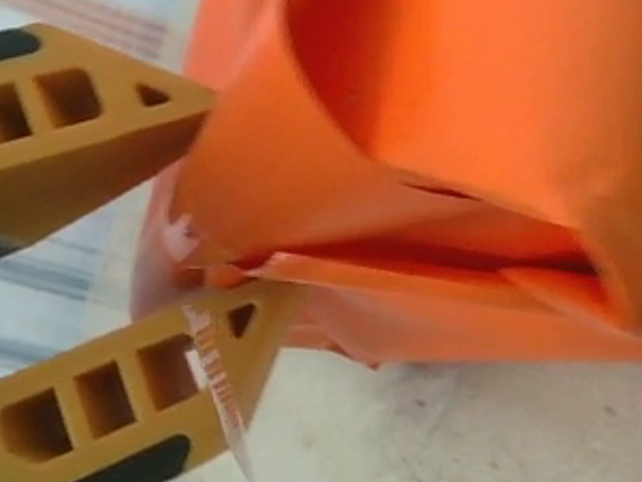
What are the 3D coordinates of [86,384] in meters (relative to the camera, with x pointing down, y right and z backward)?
(0.023, -0.038, -0.134)

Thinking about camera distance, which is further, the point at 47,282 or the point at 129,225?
the point at 47,282

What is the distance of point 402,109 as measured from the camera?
7.9 centimetres

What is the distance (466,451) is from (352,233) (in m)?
0.10

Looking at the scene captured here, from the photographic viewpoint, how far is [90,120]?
0.502 feet

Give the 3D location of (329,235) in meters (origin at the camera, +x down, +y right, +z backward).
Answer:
(-0.001, 0.001, -0.101)

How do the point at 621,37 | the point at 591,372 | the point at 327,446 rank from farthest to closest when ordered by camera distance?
the point at 327,446 > the point at 591,372 > the point at 621,37

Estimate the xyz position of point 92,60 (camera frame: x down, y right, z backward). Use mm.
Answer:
(-32, -41, -147)

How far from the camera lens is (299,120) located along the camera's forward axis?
8.2 cm

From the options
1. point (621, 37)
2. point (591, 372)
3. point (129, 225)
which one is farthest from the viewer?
point (129, 225)

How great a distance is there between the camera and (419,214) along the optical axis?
3.44 inches

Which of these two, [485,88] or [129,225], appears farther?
[129,225]

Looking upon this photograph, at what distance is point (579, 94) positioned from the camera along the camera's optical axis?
64 millimetres

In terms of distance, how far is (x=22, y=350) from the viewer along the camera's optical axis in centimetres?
71.2

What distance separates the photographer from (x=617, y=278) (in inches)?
2.58

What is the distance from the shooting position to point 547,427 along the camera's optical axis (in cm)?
16.3

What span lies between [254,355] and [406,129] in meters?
0.07

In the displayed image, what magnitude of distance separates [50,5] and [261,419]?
1.698 ft

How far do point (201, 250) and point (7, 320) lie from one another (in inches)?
25.00

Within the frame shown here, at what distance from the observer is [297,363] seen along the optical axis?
275 mm

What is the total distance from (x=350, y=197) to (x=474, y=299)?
0.080 ft

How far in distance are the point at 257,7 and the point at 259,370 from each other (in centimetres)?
6.7

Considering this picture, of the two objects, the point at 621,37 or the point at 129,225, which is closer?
the point at 621,37
